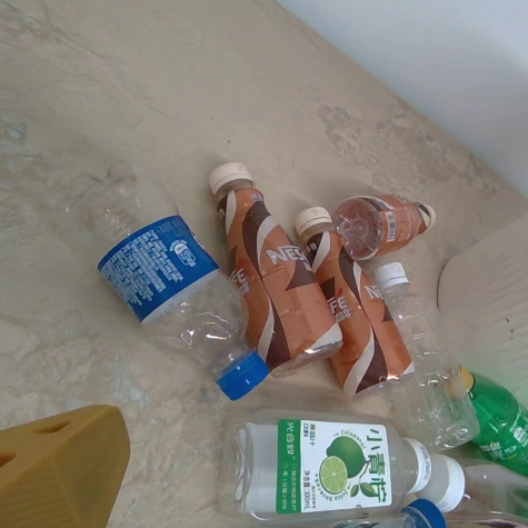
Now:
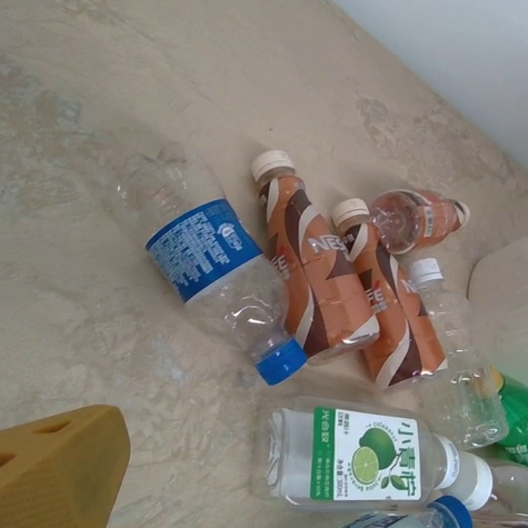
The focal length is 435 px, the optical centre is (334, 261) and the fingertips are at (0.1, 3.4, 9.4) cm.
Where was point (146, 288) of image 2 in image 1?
[101, 310]
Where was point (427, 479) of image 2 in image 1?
[398, 484]
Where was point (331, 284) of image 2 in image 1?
[292, 294]
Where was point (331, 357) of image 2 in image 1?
[296, 367]
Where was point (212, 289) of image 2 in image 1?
[167, 307]
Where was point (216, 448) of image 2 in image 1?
[180, 468]
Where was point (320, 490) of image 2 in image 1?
[287, 504]
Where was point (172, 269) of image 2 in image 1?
[125, 289]
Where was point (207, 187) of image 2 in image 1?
[160, 204]
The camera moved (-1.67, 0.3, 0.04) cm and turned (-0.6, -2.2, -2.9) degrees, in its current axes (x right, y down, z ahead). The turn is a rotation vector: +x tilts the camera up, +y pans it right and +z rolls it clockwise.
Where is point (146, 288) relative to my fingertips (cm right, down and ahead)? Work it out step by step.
In image 1: (101, 310)
Lens distortion: small
Without the rotation = (101, 310) rotated by (0.6, 2.2, 2.9) degrees = (120, 293)
Parallax in x = 120 - 146 = -26 px
Pixels from centre = 120 - 334 = -214 px
Depth = (focal length · move right - pixels from centre · move ahead) / parallax = (435 · (-1.67) - (-214) · 0.04) / (-26) = (-726.45 - (-8.56)) / (-26) = -717.89 / (-26) = 27.6 cm
Right of the camera = (x - centre x) · depth / focal length = (146 - 334) · 27.6 / 435 = -11.9 cm
Down from the camera = (y - centre y) · depth / focal length = (288 - 261) · 27.6 / 435 = 1.7 cm
Offset = (right, down, depth) - fingertips = (-11.9, 1.7, 27.6) - (0.1, 3.4, 9.4) = (-12.0, -1.7, 18.2) cm
Between the fingers? no
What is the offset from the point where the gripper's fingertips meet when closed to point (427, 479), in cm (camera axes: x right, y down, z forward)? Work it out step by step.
In image 1: (398, 484)
Lens distortion: small
Without the rotation = (398, 484) rotated by (0.6, 2.2, 2.9) degrees = (403, 483)
Parallax in x = 403 - 427 = -24 px
Pixels from centre = 403 - 334 = 69 px
Depth = (focal length · move right - pixels from centre · move ahead) / parallax = (435 · (-1.67) - 69 · 0.04) / (-24) = (-726.45 - 2.76) / (-24) = -729.21 / (-24) = 30.4 cm
Right of the camera ≈ 6.6 cm
Down from the camera ≈ 15.4 cm
Offset = (right, down, depth) - fingertips = (6.6, 15.4, 30.4) - (0.1, 3.4, 9.4) = (6.5, 12.0, 21.0) cm
Between the fingers? no
